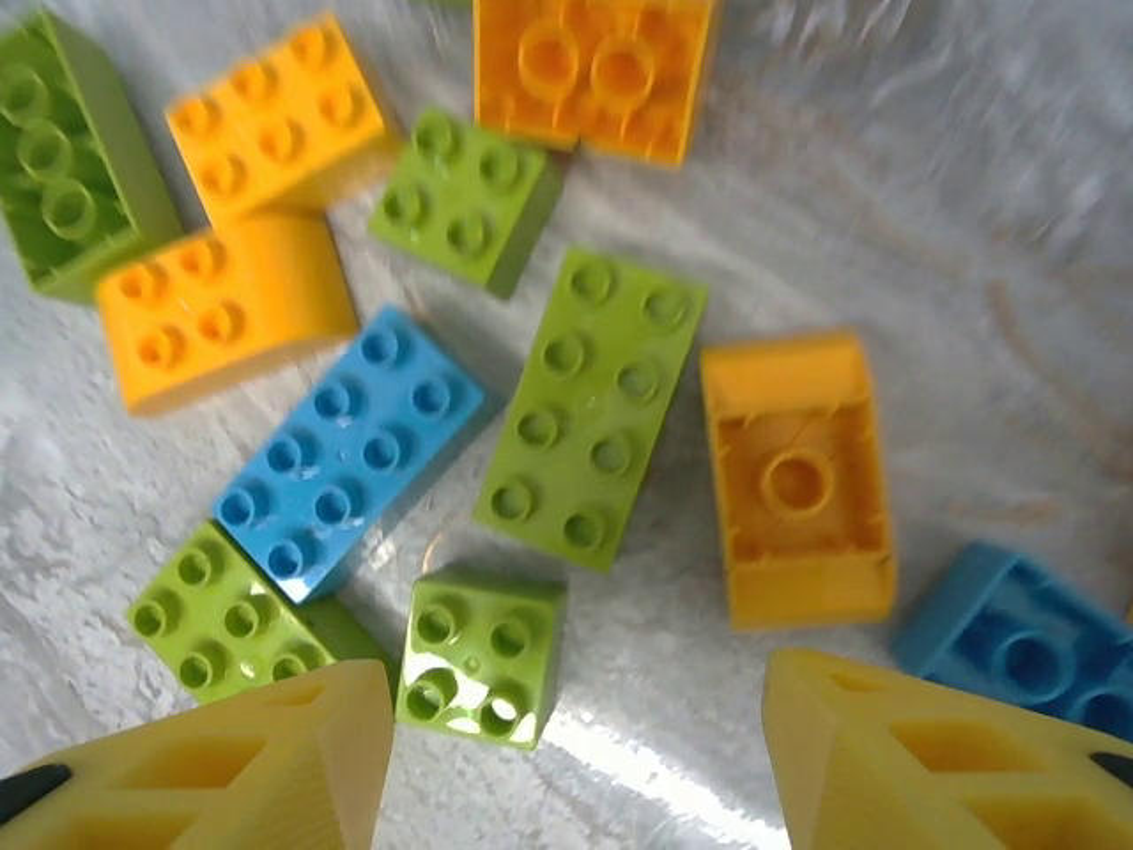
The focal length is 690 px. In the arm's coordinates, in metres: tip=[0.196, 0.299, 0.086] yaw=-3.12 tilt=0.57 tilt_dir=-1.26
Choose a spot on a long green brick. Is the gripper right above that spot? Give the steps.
Long green brick: at (588, 404)
Going straight down, the gripper lands at: (628, 606)
Error right in the picture ≈ -0.005 m
Error up in the picture ≈ 0.045 m
Picture right, in the arm's axes = (cos(yaw), sin(yaw)) = (cos(-3.12), sin(-3.12)) = (-1.000, -0.022)
Picture up, in the arm's axes = (-sin(yaw), cos(yaw)) = (0.022, -1.000)
Move = error right · picture right + error up · picture up = -0.005 · (-1.000, -0.022) + 0.045 · (0.022, -1.000) = (0.006, -0.045) m
Target = tip + move = (0.196, 0.299) + (0.006, -0.045) = (0.202, 0.254) m
Distance to move = √(0.006² + (-0.045)²) = 0.045 m
Lined up (within 0.02 m)? 0.045 ≥ 0.02, so no
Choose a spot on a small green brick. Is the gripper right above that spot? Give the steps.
Small green brick: at (482, 654)
Going straight down, the gripper lands at: (628, 606)
Error right in the picture ≈ -0.029 m
Error up in the picture ≈ -0.007 m
Picture right, in the arm's axes = (cos(yaw), sin(yaw)) = (cos(-3.12), sin(-3.12)) = (-1.000, -0.022)
Picture up, in the arm's axes = (-sin(yaw), cos(yaw)) = (0.022, -1.000)
Move = error right · picture right + error up · picture up = -0.029 · (-1.000, -0.022) + (-0.007) · (0.022, -1.000) = (0.029, 0.008) m
Target = tip + move = (0.196, 0.299) + (0.029, 0.008) = (0.225, 0.307) m
Distance to move = √(0.029² + 0.008²) = 0.030 m
Lined up (within 0.02 m)? 0.030 ≥ 0.02, so no
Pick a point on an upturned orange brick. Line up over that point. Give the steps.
Upturned orange brick: at (797, 480)
Going straight down, the gripper lands at: (628, 606)
Error right in the picture ≈ 0.037 m
Error up in the picture ≈ 0.028 m
Picture right, in the arm's axes = (cos(yaw), sin(yaw)) = (cos(-3.12), sin(-3.12)) = (-1.000, -0.022)
Picture up, in the arm's axes = (-sin(yaw), cos(yaw)) = (0.022, -1.000)
Move = error right · picture right + error up · picture up = 0.037 · (-1.000, -0.022) + 0.028 · (0.022, -1.000) = (-0.036, -0.029) m
Target = tip + move = (0.196, 0.299) + (-0.036, -0.029) = (0.160, 0.270) m
Distance to move = √((-0.036)² + (-0.029)²) = 0.046 m
Already lined up (within 0.02 m)? 0.046 ≥ 0.02, so no
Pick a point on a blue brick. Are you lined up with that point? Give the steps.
Blue brick: at (351, 454)
Going straight down, the gripper lands at: (628, 606)
Error right in the picture ≈ -0.058 m
Error up in the picture ≈ 0.036 m
Picture right, in the arm's axes = (cos(yaw), sin(yaw)) = (cos(-3.12), sin(-3.12)) = (-1.000, -0.022)
Picture up, in the arm's axes = (-sin(yaw), cos(yaw)) = (0.022, -1.000)
Move = error right · picture right + error up · picture up = -0.058 · (-1.000, -0.022) + 0.036 · (0.022, -1.000) = (0.059, -0.035) m
Target = tip + move = (0.196, 0.299) + (0.059, -0.035) = (0.255, 0.264) m
Distance to move = √(0.059² + (-0.035)²) = 0.069 m
Lined up (within 0.02 m)? 0.069 ≥ 0.02, so no
